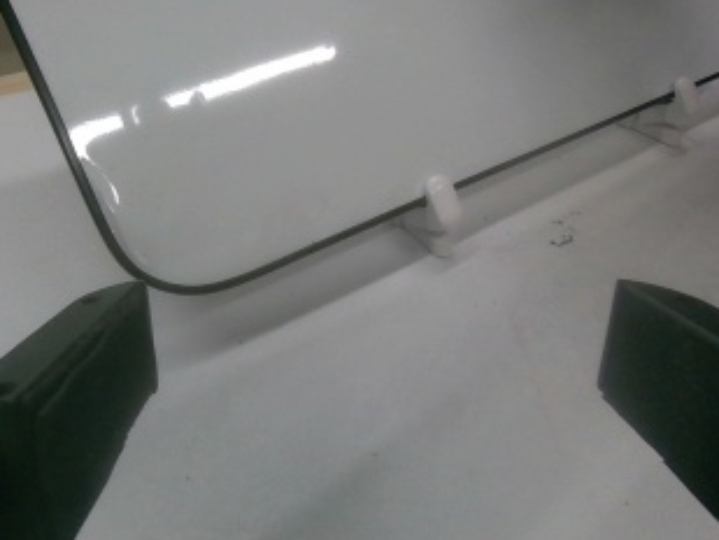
In this picture, how far from the camera is the spot at x=245, y=331, in mm? Answer in JSON.

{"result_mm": 189}

Find the real distance, not the image one, between the spot at x=501, y=98 and the spot at x=112, y=322. Report lengths in mm. Answer in JSON.

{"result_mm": 197}

How far away does the spot at x=112, y=322 sit from the point where this was shot, in mm? Answer in JSON.

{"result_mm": 76}

Straight-line distance, the spot at x=287, y=380 to the spot at x=245, y=331, in mm? Answer in JSON.

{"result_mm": 27}

How far away does the spot at x=212, y=459 sit from the point where this was shot, in mm? Answer in JSON.

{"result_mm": 153}

Distance of the spot at x=366, y=299 from the lens, in mm? Answer in JSON.

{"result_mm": 203}

